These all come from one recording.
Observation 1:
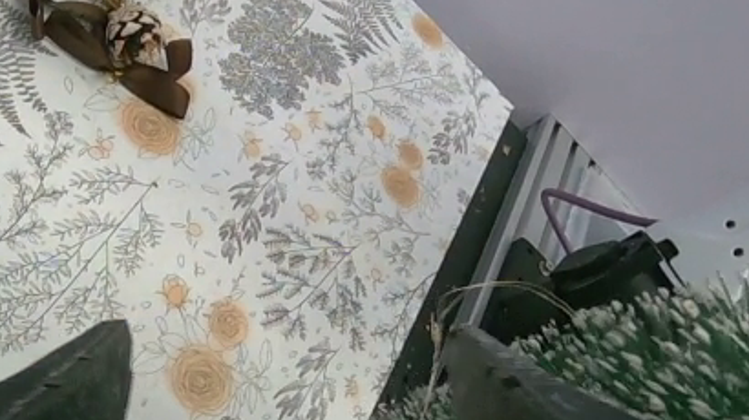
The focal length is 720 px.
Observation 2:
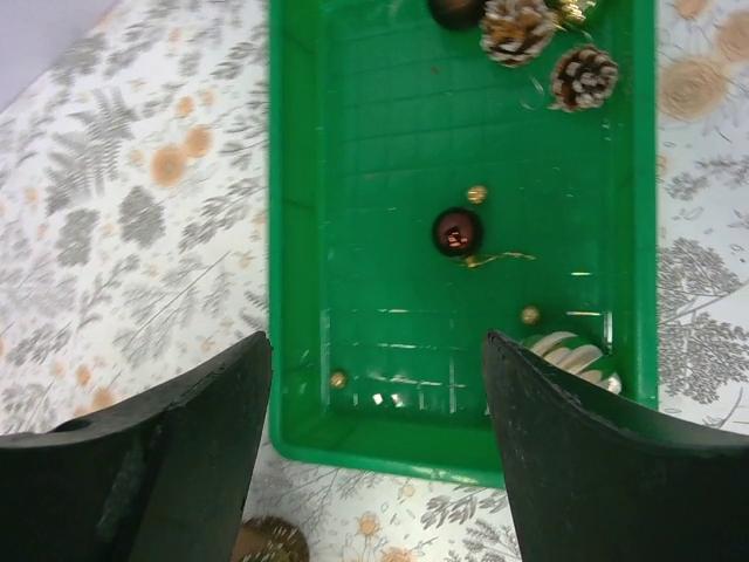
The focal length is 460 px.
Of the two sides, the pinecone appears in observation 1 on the left.
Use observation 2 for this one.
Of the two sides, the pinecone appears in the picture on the right.
